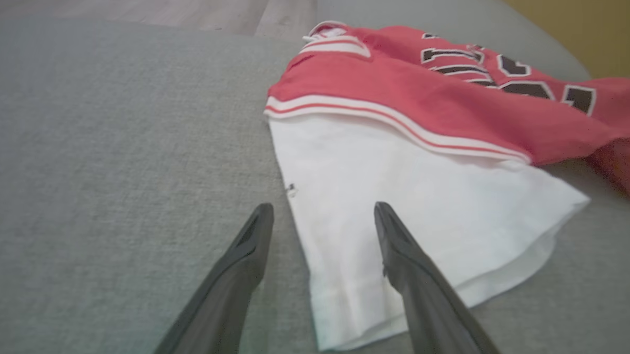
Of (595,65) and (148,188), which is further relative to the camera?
(595,65)

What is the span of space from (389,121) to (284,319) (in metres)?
0.117

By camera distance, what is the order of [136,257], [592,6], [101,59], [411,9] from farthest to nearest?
[592,6] → [411,9] → [101,59] → [136,257]

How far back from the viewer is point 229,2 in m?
1.316

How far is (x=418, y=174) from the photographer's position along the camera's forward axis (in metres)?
0.134

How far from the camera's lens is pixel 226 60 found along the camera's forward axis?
209mm

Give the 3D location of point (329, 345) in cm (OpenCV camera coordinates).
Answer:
(0.5, 5.6, 8.1)

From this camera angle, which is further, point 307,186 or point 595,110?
point 595,110

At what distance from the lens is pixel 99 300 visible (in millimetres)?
87

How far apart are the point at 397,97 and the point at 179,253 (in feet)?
0.502

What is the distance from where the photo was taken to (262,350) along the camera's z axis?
0.082 meters

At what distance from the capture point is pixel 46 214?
10.3cm

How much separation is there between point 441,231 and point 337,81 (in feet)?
0.365

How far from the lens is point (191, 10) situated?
1.186m

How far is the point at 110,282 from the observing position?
0.091m

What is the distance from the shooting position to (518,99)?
0.155m

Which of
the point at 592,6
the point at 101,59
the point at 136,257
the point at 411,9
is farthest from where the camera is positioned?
the point at 592,6

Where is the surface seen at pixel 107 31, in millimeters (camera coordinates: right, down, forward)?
(-173, -122, 218)

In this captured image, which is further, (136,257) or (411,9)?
(411,9)

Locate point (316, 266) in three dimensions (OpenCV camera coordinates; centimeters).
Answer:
(0.1, 3.4, 9.7)

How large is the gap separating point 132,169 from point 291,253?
0.086m

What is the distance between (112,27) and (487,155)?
0.309 meters

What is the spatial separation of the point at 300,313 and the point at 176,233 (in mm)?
59
